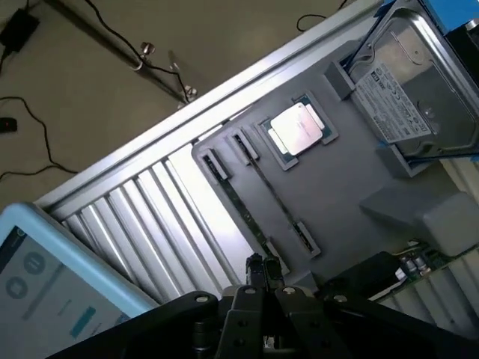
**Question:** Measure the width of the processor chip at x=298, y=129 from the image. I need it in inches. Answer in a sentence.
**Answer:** To grasp the processor chip at x=298, y=129, the gripper must open about 1.5 in.

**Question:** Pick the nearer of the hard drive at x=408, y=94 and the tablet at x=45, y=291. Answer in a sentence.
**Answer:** The nearer to the camera, of the hard drive at x=408, y=94 and the tablet at x=45, y=291, is the hard drive.

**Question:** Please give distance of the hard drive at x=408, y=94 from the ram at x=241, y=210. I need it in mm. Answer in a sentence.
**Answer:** The actual distance between the hard drive at x=408, y=94 and the ram at x=241, y=210 is close to 182 mm.

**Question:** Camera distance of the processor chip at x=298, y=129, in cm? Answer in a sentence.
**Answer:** The depth of the processor chip at x=298, y=129 is 28.7 cm.

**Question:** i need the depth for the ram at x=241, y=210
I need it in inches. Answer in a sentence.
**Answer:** Along the camera's viewing axis, the ram at x=241, y=210 is 12.2 in out.

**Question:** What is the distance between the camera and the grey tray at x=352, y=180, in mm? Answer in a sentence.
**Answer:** Seen from the camera, the grey tray at x=352, y=180 lies at a depth of 295 mm.

